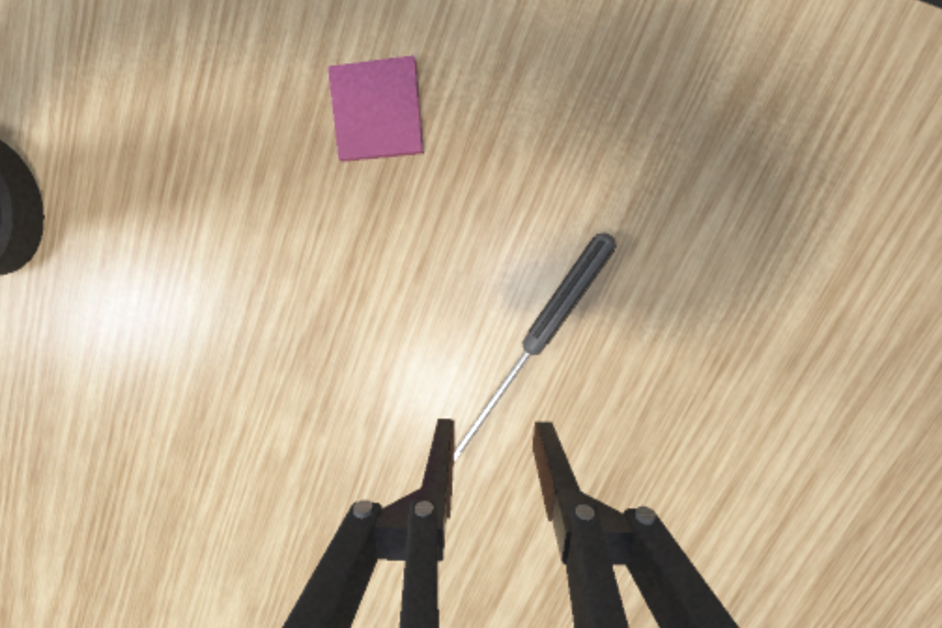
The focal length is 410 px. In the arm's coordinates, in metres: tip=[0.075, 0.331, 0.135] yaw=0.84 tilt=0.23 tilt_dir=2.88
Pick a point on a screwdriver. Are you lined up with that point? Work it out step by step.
Screwdriver: at (552, 318)
Where the gripper would land: (502, 363)
Error right in the image ≈ 0.026 m
Error up in the image ≈ 0.030 m
Image right, in the arm's axes = (cos(yaw), sin(yaw)) = (cos(0.84), sin(0.84)) = (0.667, 0.745)
Image up, in the arm's axes = (-sin(yaw), cos(yaw)) = (-0.745, 0.667)
Move = error right · image right + error up · image up = 0.026 · (0.667, 0.745) + 0.030 · (-0.745, 0.667) = (-0.005, 0.039) m
New position = tip + move = (0.075, 0.331) + (-0.005, 0.039) = (0.070, 0.370) m
Distance to move = √((-0.005)² + 0.039²) = 0.039 m
Lined up (within 0.02 m)? 0.039 ≥ 0.02, so no
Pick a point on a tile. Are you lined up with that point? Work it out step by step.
Tile: at (376, 109)
Where the gripper would land: (502, 363)
Error right in the image ≈ -0.073 m
Error up in the image ≈ 0.140 m
Image right, in the arm's axes = (cos(yaw), sin(yaw)) = (cos(0.84), sin(0.84)) = (0.667, 0.745)
Image up, in the arm's axes = (-sin(yaw), cos(yaw)) = (-0.745, 0.667)
Move = error right · image right + error up · image up = -0.073 · (0.667, 0.745) + 0.140 · (-0.745, 0.667) = (-0.153, 0.039) m
New position = tip + move = (0.075, 0.331) + (-0.153, 0.039) = (-0.078, 0.370) m
Distance to move = √((-0.153)² + 0.039²) = 0.158 m
Lined up (within 0.02 m)? 0.158 ≥ 0.02, so no
